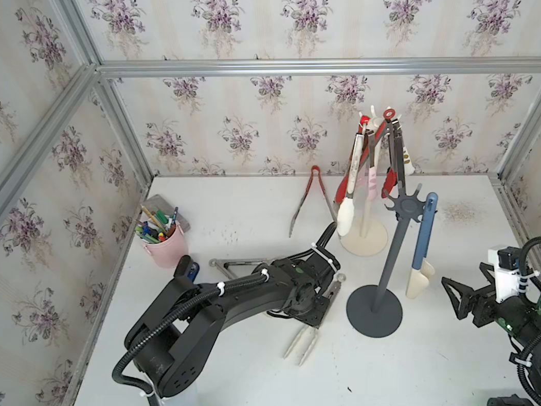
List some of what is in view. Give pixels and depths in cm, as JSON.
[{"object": "pink cat paw tongs", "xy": [371, 157], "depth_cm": 77.4}, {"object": "dark grey utensil rack stand", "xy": [374, 311], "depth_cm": 92.7}, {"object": "red silicone tip tongs", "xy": [390, 178], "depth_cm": 89.0}, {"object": "black silicone tip tongs", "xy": [395, 137], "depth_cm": 77.2}, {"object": "small white steel tongs", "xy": [408, 170], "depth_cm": 87.4}, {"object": "coloured pens in bucket", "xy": [157, 226], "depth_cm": 97.7}]
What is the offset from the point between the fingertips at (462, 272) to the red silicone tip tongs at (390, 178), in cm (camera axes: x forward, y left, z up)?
15.8, 10.8, 19.6
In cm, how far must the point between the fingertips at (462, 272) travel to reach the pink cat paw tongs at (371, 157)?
29.0
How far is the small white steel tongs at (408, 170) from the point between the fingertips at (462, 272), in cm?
26.7
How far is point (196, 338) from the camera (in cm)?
46.3
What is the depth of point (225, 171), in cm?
125.7
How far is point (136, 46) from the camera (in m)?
0.943
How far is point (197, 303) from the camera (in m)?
0.470
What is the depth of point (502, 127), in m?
1.151
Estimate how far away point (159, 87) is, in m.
1.030
